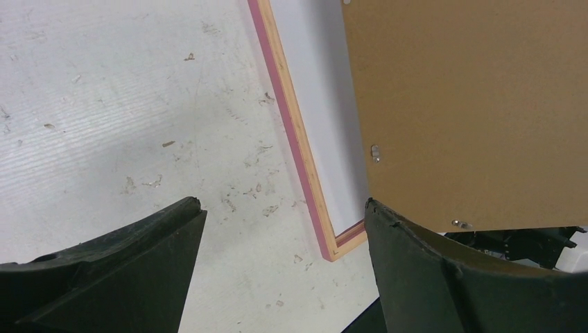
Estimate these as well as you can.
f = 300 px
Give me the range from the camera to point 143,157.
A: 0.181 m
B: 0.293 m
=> B
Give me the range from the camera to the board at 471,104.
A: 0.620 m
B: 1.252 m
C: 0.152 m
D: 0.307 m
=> D
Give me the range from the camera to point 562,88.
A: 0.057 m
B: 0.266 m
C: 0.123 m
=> B
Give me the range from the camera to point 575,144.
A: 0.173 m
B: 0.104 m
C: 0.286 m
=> C
